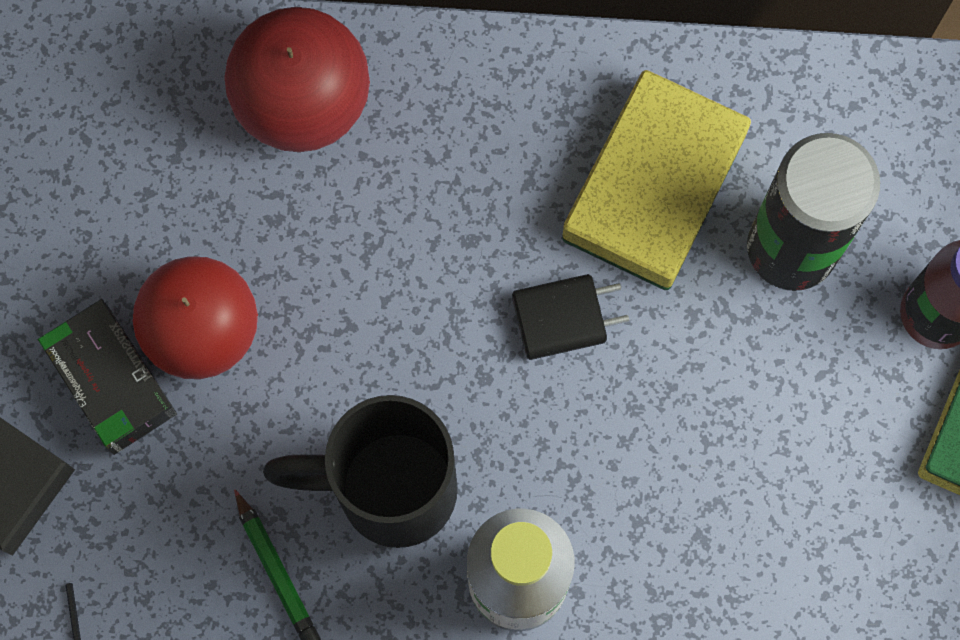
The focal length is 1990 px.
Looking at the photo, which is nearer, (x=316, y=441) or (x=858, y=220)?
(x=858, y=220)

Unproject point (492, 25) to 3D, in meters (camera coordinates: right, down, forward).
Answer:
(0.007, -0.176, 1.187)

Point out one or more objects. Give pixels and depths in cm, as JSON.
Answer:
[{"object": "sponge", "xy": [655, 180], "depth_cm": 113.3}, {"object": "pencil", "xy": [276, 570], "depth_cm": 110.3}]

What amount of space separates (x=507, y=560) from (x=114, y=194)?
353mm

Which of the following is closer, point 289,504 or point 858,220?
point 858,220

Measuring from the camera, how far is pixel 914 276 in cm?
115.0

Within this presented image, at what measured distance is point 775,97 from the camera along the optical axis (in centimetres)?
117.5

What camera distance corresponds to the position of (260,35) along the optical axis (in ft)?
3.644

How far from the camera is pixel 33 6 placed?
119.1cm

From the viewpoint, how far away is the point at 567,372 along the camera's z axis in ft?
3.733

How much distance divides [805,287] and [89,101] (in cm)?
43.3

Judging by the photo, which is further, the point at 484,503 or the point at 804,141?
the point at 484,503

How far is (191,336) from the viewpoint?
1082mm

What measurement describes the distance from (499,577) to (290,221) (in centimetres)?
27.8

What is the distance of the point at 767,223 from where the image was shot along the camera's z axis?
1.074m

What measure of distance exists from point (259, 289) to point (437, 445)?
5.69 inches

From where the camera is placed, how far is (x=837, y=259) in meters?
1.100

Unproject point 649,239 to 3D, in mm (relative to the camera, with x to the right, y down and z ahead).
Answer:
(96, -45, 1125)
